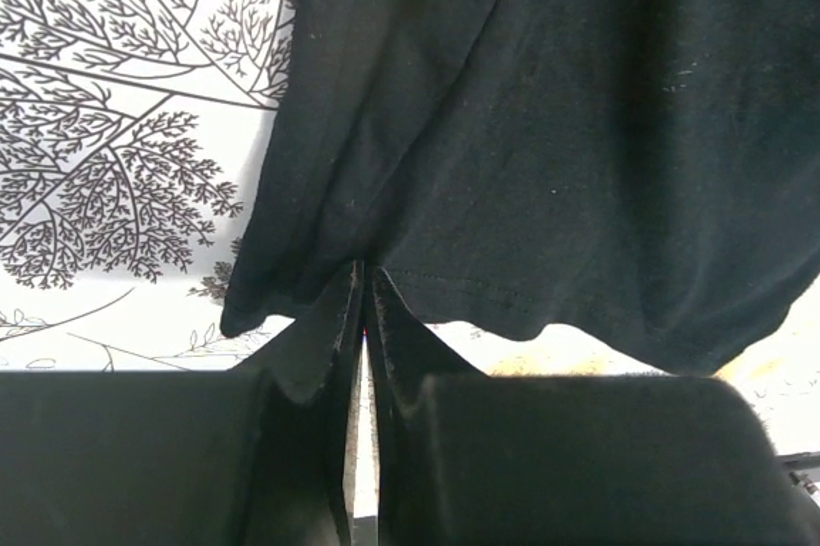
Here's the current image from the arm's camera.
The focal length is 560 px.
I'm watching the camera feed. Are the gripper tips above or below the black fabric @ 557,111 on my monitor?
below

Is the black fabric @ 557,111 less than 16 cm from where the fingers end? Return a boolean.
true

